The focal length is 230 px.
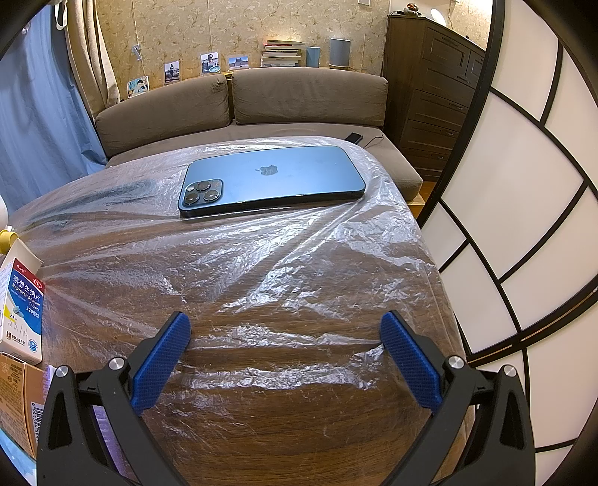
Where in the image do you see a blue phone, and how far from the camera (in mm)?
(273, 180), 165 mm

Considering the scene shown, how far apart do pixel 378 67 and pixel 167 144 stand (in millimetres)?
1496

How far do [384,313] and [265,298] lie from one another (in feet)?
0.206

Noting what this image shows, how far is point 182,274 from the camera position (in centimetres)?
13.0

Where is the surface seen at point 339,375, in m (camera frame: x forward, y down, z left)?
(0.098, 0.059, -0.024)

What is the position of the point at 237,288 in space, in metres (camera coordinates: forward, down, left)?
(0.126, 0.020, 0.028)

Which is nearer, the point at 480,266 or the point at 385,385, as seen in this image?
the point at 385,385

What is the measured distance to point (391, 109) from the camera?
1185 mm

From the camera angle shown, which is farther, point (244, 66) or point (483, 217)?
point (244, 66)

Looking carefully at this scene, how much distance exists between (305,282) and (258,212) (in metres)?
0.062

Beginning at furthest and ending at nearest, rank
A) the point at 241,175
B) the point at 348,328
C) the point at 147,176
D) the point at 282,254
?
the point at 147,176
the point at 241,175
the point at 282,254
the point at 348,328

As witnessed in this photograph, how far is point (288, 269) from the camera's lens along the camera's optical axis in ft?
0.434

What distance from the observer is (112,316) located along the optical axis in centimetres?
11.2

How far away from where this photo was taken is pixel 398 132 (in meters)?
1.203

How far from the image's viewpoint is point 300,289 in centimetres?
12.5

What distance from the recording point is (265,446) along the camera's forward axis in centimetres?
7.7

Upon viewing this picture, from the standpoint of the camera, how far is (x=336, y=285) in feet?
0.413

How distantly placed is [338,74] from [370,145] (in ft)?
1.533
